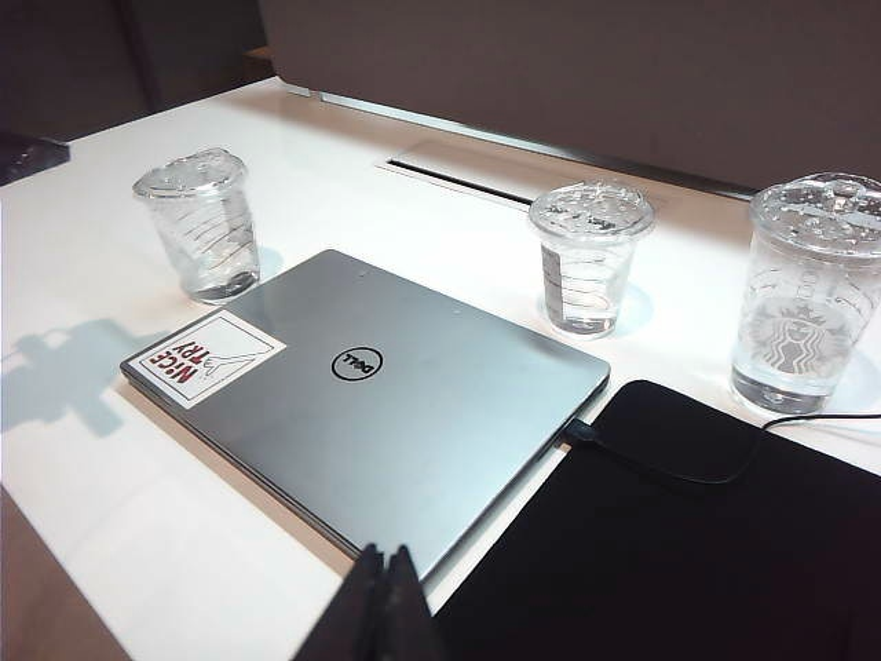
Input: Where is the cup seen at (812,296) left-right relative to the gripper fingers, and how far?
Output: Roughly 22.2 centimetres right.
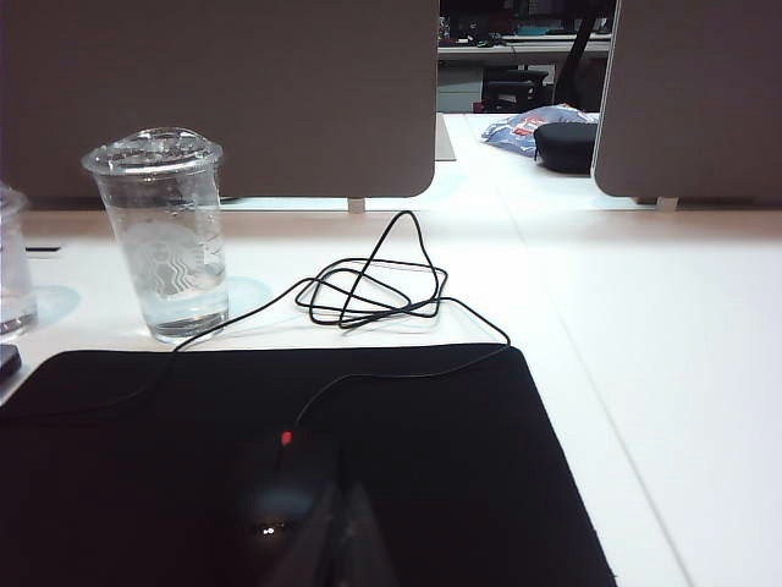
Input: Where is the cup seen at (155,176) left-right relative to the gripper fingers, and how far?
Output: Roughly 16.2 centimetres left.
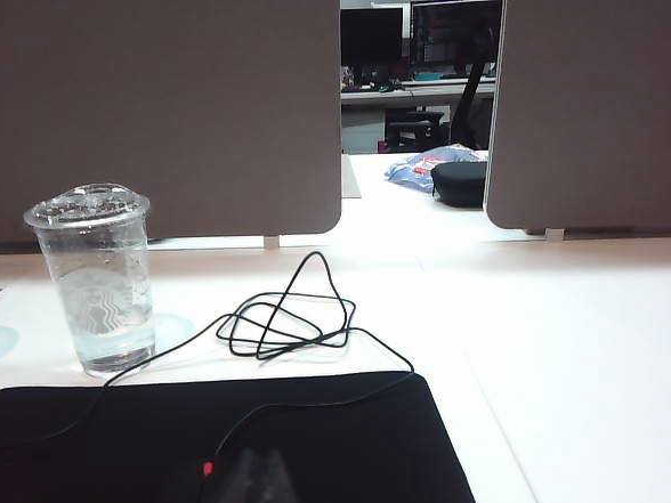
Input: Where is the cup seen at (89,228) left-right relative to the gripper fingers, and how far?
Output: Roughly 16.6 centimetres left.
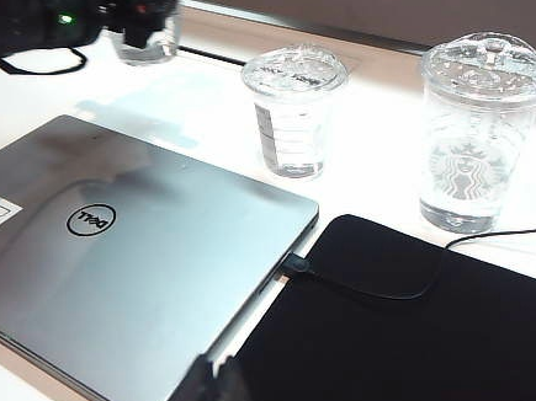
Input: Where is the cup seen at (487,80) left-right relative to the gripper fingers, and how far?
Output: Roughly 15.5 centimetres right.
